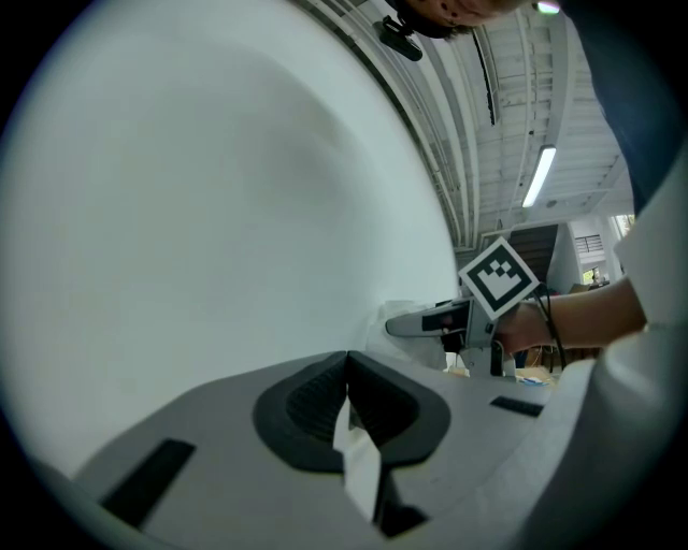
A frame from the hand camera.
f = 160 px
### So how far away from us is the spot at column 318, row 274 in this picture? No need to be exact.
0.18 m

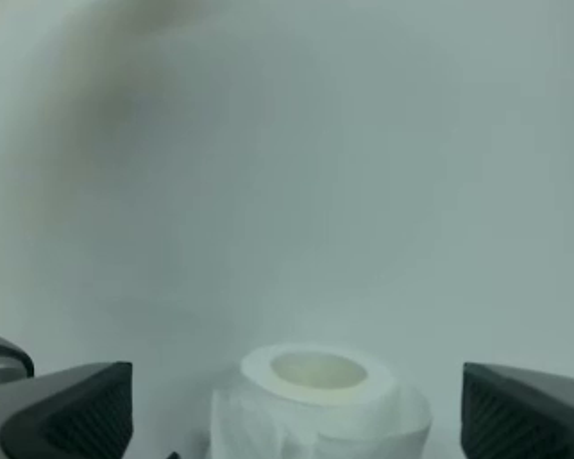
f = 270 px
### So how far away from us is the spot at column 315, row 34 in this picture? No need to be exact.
0.17 m

